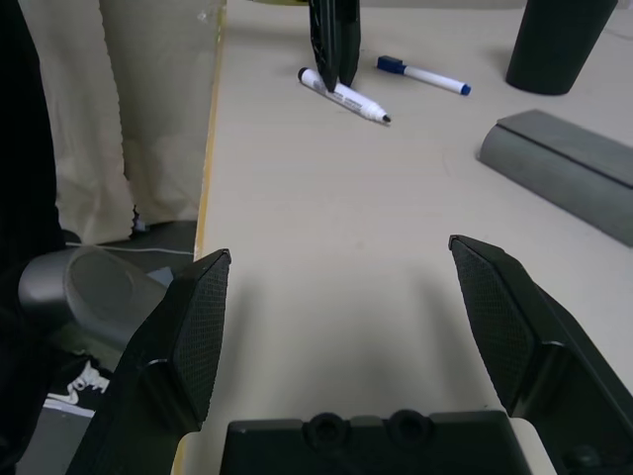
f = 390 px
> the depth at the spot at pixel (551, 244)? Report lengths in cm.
20 cm
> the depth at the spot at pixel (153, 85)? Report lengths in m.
1.04 m
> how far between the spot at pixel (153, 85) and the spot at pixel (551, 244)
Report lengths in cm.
109 cm
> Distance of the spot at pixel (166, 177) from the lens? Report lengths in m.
1.19 m
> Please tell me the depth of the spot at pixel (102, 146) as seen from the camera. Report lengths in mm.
1060 mm
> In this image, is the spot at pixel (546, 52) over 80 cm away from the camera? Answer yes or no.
no
